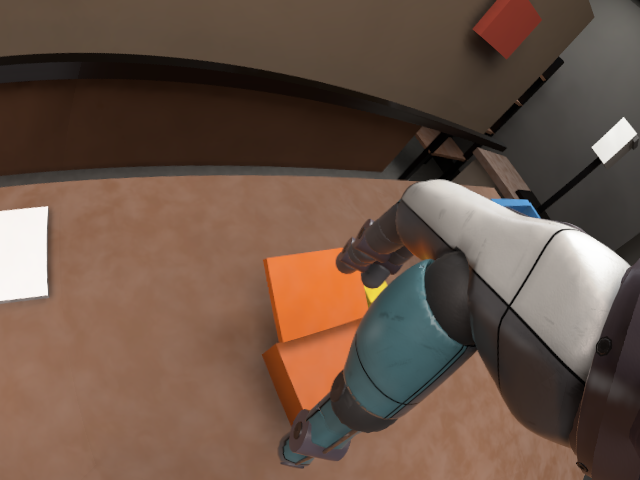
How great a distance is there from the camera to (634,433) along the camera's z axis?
2.7 cm

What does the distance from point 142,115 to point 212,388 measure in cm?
129.0

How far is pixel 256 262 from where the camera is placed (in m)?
0.476

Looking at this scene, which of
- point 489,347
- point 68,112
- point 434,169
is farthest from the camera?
point 434,169

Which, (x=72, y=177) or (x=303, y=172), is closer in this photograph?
(x=72, y=177)

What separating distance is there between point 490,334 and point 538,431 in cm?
2.9

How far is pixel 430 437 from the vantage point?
441 mm

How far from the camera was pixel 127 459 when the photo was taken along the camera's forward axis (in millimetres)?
252

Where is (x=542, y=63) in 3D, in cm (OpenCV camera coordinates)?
(80.0, -63.5, 88.8)

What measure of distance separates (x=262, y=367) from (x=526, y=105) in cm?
287.8

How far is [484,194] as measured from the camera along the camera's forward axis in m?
1.089

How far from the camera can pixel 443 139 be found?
7.210ft

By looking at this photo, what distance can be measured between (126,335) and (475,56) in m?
1.019

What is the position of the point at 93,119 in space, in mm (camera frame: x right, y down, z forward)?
(-946, -503, 1099)

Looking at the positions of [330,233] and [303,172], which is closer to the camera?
[330,233]

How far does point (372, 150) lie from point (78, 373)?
2151mm

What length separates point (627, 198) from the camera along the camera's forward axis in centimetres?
167.7

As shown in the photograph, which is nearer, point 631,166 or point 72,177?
point 72,177

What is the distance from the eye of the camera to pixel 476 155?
6.353ft

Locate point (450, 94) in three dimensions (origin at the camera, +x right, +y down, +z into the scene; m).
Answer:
(0.399, -0.445, 0.896)

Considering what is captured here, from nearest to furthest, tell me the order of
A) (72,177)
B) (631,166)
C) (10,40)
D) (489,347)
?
(489,347), (10,40), (72,177), (631,166)

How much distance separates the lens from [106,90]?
1025 millimetres

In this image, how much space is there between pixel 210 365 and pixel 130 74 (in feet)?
1.427
